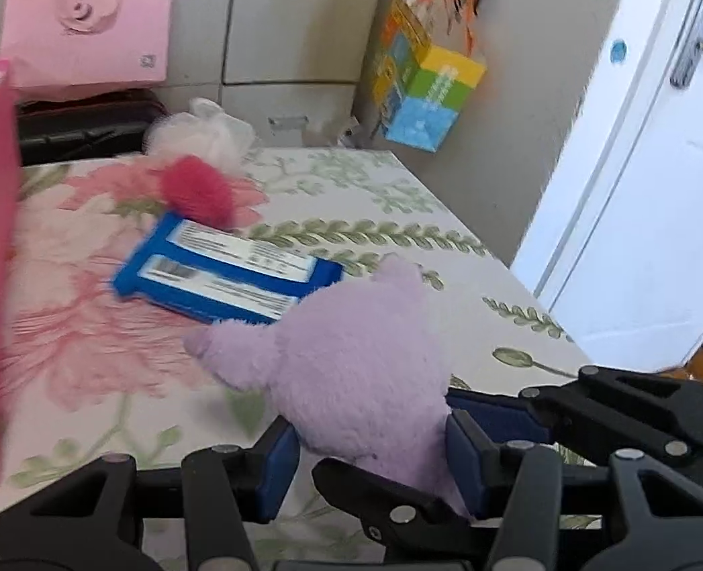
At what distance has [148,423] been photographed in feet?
0.720

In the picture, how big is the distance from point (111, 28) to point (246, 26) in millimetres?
326

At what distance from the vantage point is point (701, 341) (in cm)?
130.9

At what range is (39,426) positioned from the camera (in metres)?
0.201

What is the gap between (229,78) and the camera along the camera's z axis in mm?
1018

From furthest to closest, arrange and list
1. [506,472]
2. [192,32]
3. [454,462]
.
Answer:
[192,32], [454,462], [506,472]

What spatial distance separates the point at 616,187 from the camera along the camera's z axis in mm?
737

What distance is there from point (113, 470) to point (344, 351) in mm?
90

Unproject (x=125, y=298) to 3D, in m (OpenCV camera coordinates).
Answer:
(-0.136, 0.007, 0.279)

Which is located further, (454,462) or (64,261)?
(64,261)

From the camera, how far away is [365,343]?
0.165 metres

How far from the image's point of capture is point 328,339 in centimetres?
16.6

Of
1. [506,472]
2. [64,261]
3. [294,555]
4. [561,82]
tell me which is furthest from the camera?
[561,82]

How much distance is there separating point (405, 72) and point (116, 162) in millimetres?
553

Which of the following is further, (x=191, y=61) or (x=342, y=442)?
(x=191, y=61)

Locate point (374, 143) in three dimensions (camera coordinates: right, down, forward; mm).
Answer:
(53, -337, 1157)

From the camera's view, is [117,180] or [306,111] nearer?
[117,180]

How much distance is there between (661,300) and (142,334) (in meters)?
1.162

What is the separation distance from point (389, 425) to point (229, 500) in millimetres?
77

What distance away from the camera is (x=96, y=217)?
333 mm

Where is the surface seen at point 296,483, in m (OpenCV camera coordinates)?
(-0.025, 0.089, 0.214)

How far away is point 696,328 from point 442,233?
1.260 m

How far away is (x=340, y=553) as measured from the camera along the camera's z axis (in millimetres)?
190
